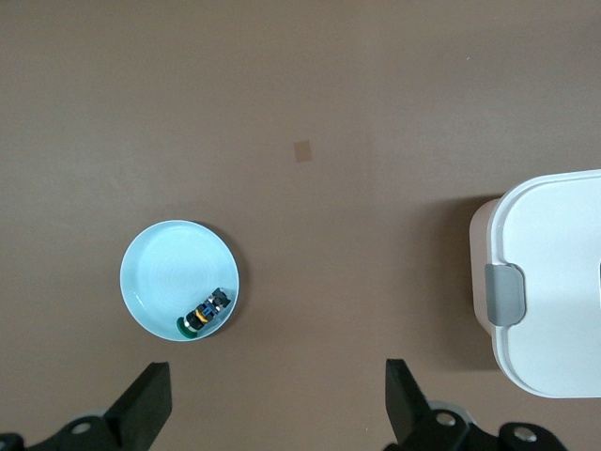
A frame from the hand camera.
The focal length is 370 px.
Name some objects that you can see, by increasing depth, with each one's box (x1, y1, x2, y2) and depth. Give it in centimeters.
- white plastic storage box: [470, 170, 601, 397]; 37.4 cm
- light blue plate: [120, 220, 239, 341]; 55.9 cm

